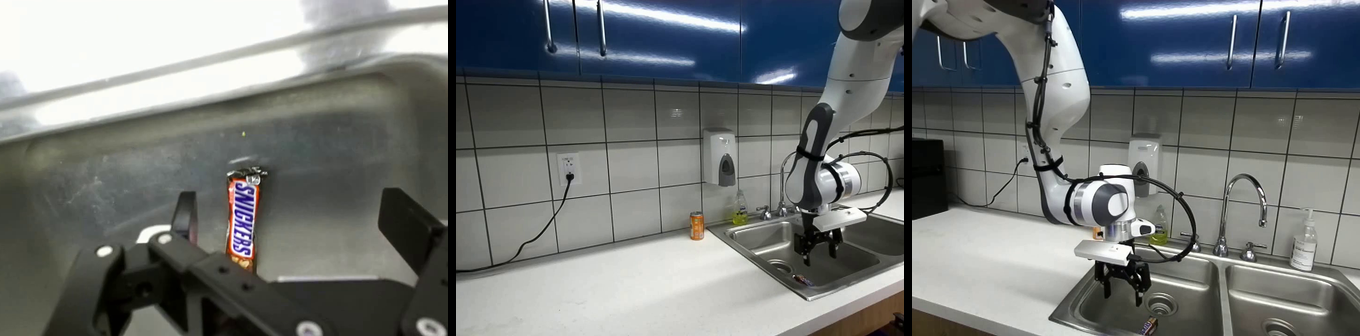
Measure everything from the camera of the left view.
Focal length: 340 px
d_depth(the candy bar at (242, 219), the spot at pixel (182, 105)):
12.3 centimetres
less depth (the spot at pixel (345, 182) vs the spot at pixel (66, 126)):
the spot at pixel (66, 126)
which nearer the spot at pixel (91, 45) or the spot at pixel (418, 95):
the spot at pixel (91, 45)
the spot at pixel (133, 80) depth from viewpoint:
17.9 centimetres
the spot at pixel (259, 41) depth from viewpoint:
16.1 centimetres
